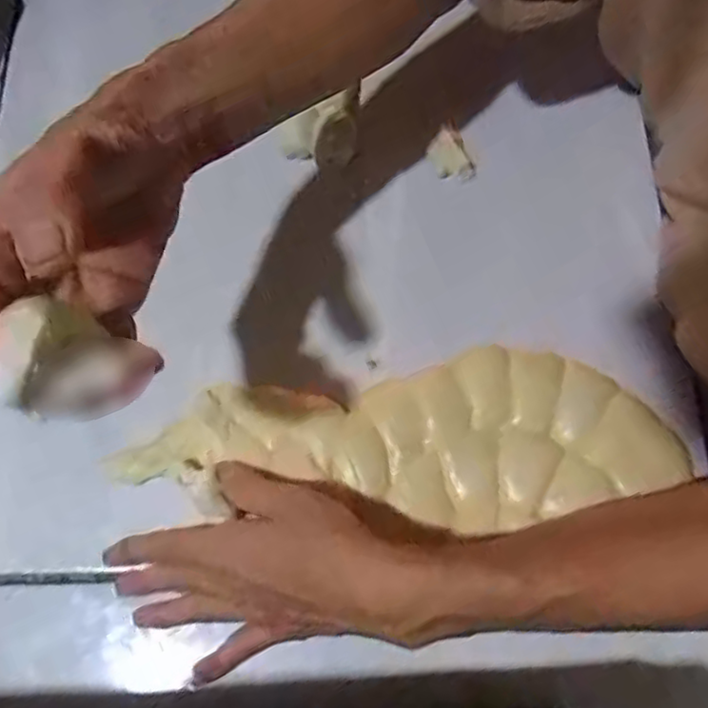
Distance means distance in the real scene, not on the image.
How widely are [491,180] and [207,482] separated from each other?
286mm

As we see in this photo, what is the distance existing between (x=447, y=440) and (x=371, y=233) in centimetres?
16.2

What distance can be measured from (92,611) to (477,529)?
234mm

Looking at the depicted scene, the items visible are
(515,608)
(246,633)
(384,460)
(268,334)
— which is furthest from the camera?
(268,334)

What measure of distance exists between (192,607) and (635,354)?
1.075ft

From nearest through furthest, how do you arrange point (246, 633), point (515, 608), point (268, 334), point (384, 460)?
1. point (515, 608)
2. point (246, 633)
3. point (384, 460)
4. point (268, 334)

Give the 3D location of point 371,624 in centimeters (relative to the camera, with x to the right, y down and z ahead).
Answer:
(0.8, 12.8, 31.6)

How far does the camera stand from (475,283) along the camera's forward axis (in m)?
0.470

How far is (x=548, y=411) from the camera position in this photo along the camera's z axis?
16.44 inches

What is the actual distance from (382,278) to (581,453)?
0.579 ft

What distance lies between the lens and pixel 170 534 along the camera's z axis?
1.245ft

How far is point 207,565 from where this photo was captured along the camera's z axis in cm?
35.1

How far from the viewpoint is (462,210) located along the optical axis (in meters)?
0.477

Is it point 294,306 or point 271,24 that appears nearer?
point 271,24

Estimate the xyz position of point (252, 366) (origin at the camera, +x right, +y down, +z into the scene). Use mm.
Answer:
(-67, 9, 444)

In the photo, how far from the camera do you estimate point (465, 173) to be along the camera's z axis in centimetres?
48.4

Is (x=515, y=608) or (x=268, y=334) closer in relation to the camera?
(x=515, y=608)

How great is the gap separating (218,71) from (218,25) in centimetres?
3.1

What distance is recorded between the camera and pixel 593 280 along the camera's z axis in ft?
1.534

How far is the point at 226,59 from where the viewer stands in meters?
0.324

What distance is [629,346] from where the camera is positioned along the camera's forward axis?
0.459 metres

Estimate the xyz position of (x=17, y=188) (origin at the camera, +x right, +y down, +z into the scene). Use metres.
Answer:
(-0.129, -0.064, 0.257)

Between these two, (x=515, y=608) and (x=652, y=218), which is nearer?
(x=515, y=608)
